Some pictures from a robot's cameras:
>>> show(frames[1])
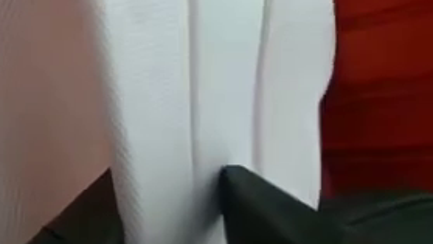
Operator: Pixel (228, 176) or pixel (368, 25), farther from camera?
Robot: Pixel (368, 25).
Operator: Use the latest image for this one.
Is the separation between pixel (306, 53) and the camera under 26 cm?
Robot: Yes.
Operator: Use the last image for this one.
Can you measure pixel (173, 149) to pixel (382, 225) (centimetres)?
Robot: 10.4 cm.
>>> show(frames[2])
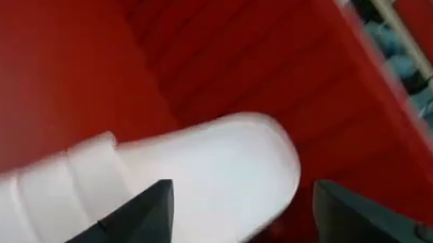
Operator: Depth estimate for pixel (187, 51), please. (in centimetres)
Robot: 34.7 cm.
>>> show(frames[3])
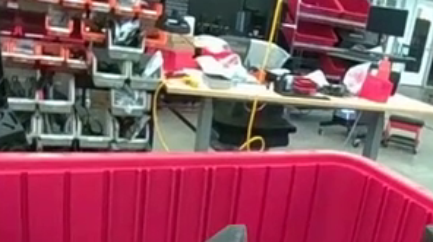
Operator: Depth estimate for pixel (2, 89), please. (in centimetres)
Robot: 61.3 cm.
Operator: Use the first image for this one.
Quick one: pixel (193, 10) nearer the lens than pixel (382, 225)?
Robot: Yes.
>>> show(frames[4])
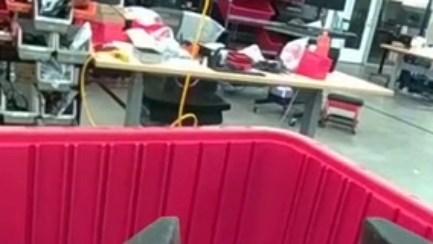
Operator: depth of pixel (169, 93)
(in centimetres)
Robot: 293.5 cm.
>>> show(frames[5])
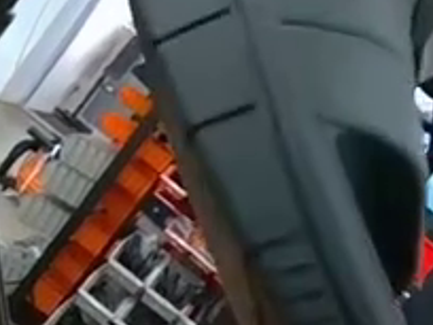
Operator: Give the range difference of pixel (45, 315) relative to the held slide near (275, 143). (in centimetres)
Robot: 247.0 cm.
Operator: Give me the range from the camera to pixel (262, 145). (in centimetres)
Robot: 12.0 cm.
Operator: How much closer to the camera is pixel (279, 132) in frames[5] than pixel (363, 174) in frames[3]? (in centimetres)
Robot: 39.7 cm.
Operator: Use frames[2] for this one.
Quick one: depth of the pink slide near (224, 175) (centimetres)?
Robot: 22.4 cm.
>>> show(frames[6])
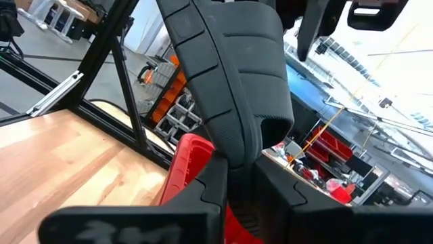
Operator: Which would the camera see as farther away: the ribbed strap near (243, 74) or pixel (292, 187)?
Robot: The ribbed strap near (243, 74).
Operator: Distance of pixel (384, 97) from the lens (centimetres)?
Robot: 469.8 cm.
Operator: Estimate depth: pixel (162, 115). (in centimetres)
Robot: 263.9 cm.
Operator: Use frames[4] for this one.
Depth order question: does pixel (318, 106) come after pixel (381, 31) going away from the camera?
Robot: No.
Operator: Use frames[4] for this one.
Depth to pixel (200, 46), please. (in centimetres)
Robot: 286.2 cm.
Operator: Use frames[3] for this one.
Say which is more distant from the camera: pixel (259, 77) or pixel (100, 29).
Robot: Pixel (259, 77).
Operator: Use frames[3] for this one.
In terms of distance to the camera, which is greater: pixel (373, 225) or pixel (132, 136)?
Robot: Pixel (132, 136).
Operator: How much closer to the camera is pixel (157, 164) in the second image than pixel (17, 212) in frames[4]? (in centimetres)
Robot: 22.6 cm.
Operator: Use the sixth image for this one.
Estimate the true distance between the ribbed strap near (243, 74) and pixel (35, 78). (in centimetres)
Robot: 72.3 cm.
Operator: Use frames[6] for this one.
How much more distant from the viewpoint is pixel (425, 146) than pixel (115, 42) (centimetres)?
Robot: 428.6 cm.
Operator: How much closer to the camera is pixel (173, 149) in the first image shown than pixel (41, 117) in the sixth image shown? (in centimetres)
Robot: 41.2 cm.
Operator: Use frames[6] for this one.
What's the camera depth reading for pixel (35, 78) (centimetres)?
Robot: 59.8 cm.
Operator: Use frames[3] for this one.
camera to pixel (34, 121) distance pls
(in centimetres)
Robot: 229.4 cm.
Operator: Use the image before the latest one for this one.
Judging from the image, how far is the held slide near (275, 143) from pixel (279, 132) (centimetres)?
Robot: 0.2 cm.
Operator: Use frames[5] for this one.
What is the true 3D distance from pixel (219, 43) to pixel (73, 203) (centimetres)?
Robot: 279.0 cm.
